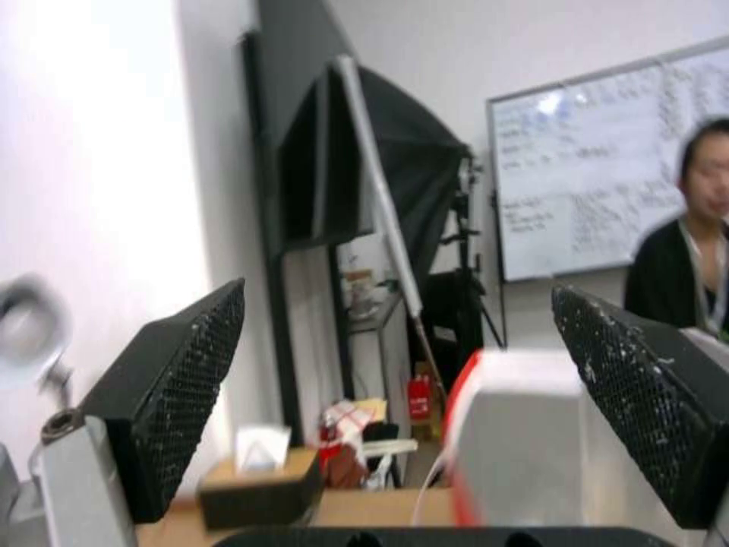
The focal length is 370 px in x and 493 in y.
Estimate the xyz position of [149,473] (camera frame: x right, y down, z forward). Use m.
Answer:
(-0.044, 0.030, 0.074)

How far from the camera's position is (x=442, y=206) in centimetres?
130.6

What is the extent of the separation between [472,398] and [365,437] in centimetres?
101.1

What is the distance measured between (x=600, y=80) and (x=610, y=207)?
22.29 inches

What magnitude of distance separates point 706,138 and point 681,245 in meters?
0.290

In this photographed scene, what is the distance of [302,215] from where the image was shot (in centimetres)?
91.3

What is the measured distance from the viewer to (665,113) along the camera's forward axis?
2.102 meters

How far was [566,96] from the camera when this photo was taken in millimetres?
2207

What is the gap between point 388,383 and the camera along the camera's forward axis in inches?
77.37

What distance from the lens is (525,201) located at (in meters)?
2.295

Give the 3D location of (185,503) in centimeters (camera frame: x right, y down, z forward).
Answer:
(-40.8, 38.7, 82.6)

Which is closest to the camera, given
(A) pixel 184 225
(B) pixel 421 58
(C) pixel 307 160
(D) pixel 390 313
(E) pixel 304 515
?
(E) pixel 304 515

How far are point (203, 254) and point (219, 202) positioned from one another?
0.385 ft

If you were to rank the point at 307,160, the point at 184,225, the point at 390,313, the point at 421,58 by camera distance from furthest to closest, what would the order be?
the point at 421,58
the point at 390,313
the point at 307,160
the point at 184,225

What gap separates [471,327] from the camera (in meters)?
2.402

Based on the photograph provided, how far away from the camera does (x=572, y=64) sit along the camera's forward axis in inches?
90.09

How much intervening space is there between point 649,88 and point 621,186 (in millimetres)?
433

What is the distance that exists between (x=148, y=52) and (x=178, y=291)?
39.7 centimetres

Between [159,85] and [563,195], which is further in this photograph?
[563,195]

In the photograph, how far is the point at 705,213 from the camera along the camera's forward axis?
128.5 cm

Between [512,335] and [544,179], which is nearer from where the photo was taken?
[544,179]

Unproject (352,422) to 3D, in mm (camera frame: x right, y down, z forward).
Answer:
(-51, 398, 1320)

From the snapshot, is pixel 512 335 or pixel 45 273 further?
pixel 512 335
